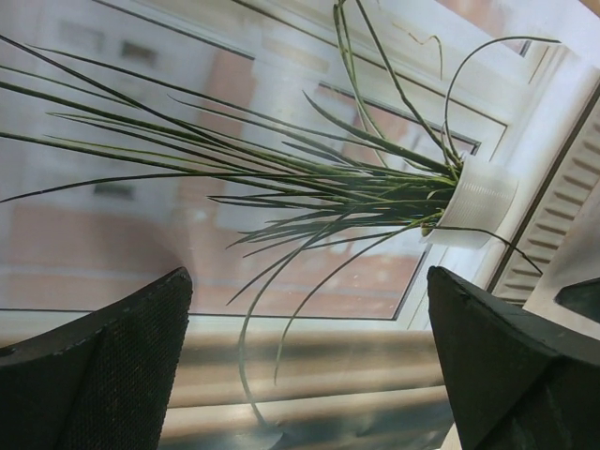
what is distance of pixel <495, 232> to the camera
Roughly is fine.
The camera is 0.22m from pixel <495, 232>.
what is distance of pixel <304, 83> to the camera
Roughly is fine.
The camera is 0.14m from pixel <304, 83>.
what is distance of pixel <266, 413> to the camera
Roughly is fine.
The camera is 0.21m from pixel <266, 413>.
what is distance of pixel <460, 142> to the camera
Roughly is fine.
The camera is 0.18m from pixel <460, 142>.
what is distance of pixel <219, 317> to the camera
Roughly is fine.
The camera is 0.17m from pixel <219, 317>.
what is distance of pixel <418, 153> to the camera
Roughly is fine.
The camera is 0.17m from pixel <418, 153>.
